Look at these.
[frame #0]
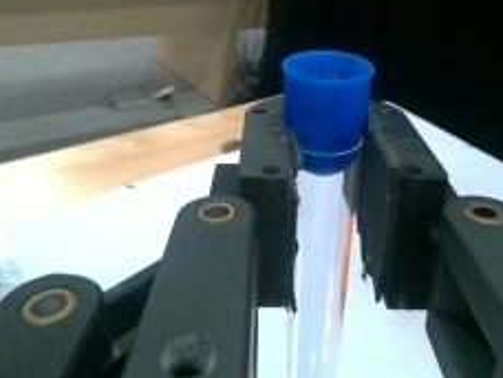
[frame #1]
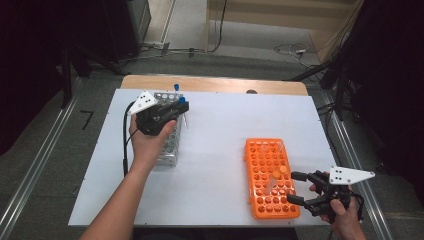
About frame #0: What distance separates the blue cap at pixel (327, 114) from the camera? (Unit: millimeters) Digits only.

96

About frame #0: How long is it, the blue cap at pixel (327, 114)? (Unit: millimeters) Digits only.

26

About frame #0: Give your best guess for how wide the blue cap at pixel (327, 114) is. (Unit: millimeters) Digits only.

17

